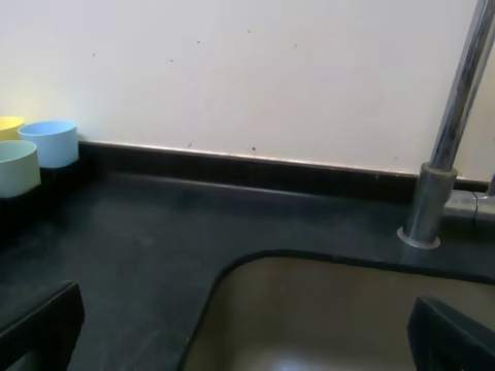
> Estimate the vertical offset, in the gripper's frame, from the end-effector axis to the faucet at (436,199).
down by 112 millimeters
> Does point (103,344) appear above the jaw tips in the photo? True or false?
false
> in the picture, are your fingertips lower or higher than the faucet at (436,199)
lower
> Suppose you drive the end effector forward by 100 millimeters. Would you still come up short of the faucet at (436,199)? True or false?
true
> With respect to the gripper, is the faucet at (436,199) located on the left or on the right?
right
